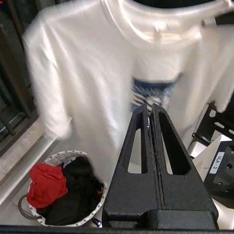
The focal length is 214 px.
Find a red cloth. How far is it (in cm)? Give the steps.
Pixel: (47, 185)
Opposite edges: (46, 206), (50, 165)
Size in the image = √((50 - 46)² + (206 - 165)²) = 41 px
Physical size ≈ 18.1 cm
Distance from the camera = focal length × physical size / size in the image = 214 × 18.1 / 41 = 94.5 cm
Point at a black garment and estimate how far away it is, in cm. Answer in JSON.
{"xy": [78, 191], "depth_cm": 100.4}
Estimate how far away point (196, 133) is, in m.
0.61
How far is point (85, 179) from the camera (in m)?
1.04
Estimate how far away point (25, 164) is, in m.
1.21
